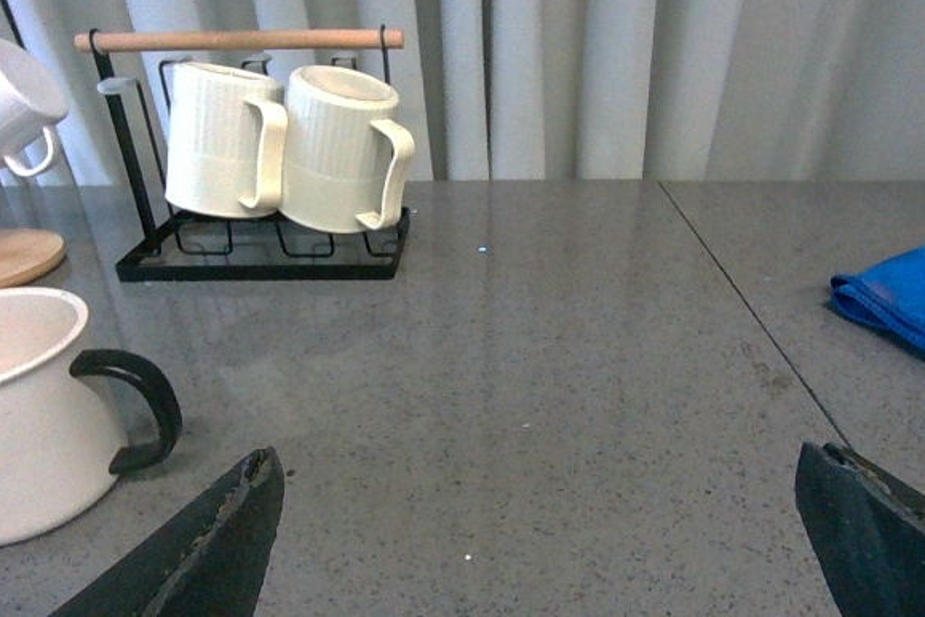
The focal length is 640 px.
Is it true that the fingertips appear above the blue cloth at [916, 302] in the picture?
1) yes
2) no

2

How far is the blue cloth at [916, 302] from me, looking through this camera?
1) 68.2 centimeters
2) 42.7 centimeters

2

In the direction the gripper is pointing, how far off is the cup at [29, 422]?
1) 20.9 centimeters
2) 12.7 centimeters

2

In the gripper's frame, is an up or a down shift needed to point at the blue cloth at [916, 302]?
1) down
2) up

1

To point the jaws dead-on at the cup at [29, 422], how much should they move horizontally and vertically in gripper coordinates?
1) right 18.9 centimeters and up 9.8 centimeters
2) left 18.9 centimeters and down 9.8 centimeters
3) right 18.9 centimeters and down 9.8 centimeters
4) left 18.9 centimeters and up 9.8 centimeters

2

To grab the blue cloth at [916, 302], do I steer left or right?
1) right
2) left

1

